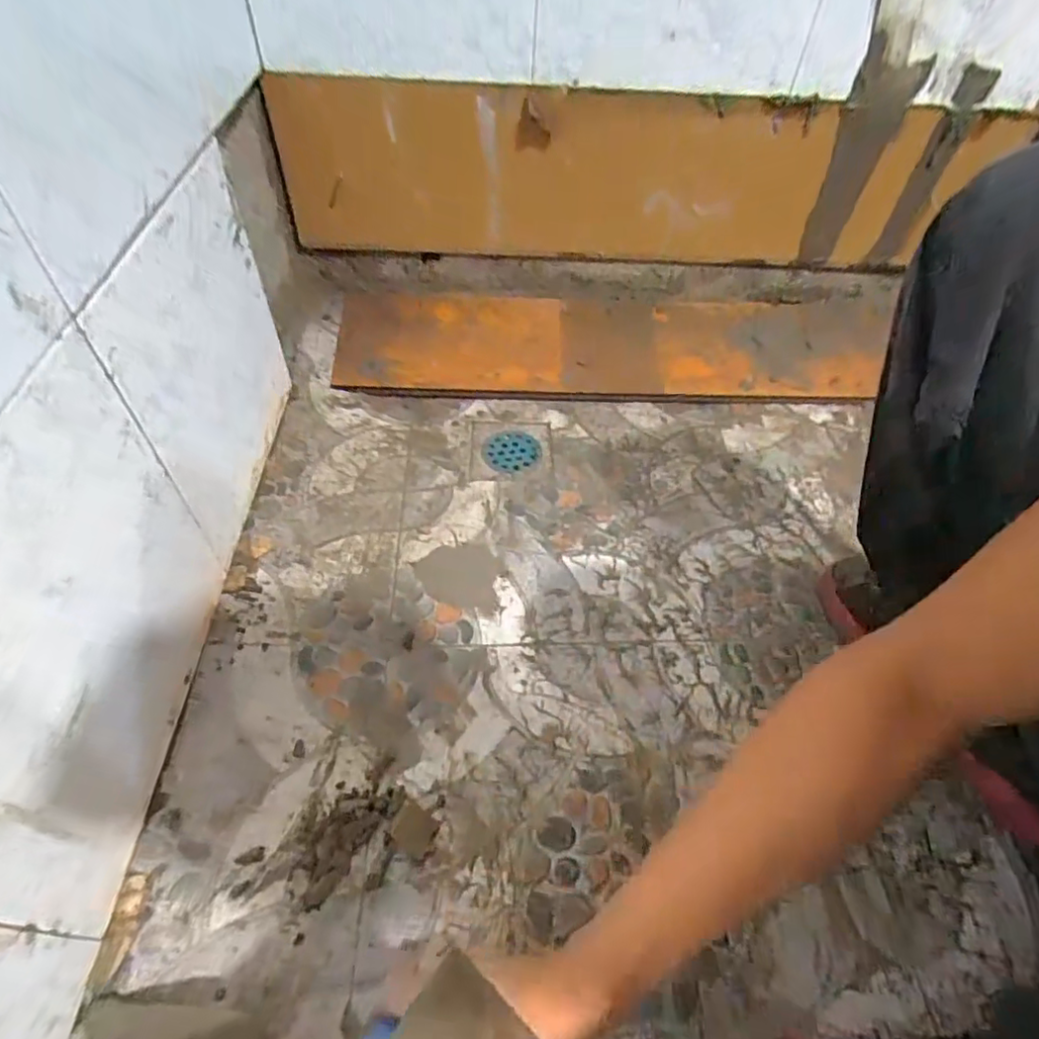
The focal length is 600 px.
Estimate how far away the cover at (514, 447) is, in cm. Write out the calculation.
Endpoints: (471, 450), (551, 450)
Real size ≈ 10.2 cm
Apparent size = 551 - 471 = 80 px
Depth = focal length · real size / apparent size = 600 · 10.2 / 80 = 76.5 cm
